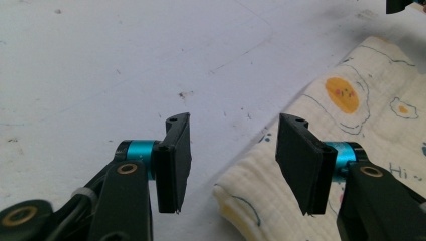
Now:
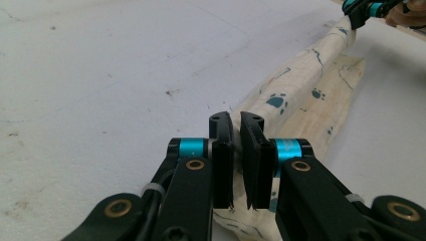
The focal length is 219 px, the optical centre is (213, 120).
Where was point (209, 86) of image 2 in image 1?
[226, 88]
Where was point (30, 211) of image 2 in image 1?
hidden
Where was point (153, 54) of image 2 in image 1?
[166, 47]
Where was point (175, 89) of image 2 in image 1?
[189, 91]
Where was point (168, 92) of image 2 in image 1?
[181, 95]
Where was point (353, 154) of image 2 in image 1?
hidden
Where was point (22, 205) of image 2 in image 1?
hidden
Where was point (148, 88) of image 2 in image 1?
[159, 89]
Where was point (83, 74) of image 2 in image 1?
[90, 70]
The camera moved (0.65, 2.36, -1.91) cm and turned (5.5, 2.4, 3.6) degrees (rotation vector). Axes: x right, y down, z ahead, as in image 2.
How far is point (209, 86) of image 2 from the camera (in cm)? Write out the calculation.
Same point in image 1: (226, 88)
Lens distortion: small
With the camera's turn undone = (226, 88) rotated by (-5.5, -2.4, -3.6) degrees = (215, 109)
Disparity in y = 109 - 86 = 23 px
Pixels from centre = 109 - 120 = -11 px
Depth = (focal length * move down - pixels from centre * move ahead) / disparity = (219 * 2.36 - (-11) * (-1.91)) / 23 = (516.84 - 21.01) / 23 = 495.83 / 23 = 21.6 cm
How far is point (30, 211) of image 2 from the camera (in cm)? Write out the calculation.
Same point in image 1: hidden, so can't triangulate
Depth by eye ≈ 12.1 cm
